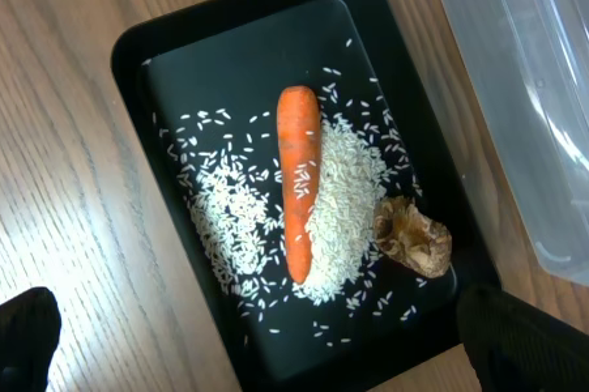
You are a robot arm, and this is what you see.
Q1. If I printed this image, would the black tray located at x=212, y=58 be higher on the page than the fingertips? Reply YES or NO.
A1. YES

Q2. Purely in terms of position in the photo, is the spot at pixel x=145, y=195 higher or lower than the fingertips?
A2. higher

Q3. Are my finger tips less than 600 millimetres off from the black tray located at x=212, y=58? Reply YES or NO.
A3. YES

